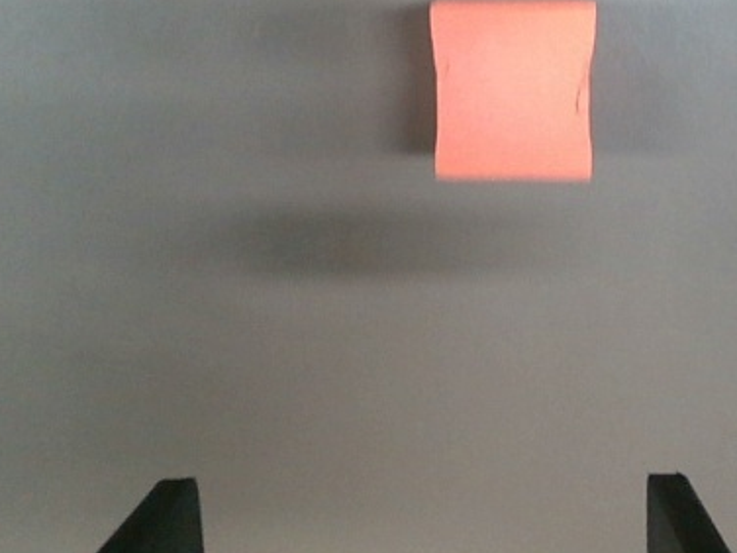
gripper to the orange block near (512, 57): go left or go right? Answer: right
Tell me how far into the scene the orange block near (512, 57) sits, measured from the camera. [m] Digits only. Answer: 0.271
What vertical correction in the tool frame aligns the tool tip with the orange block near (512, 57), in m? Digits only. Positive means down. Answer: -0.102
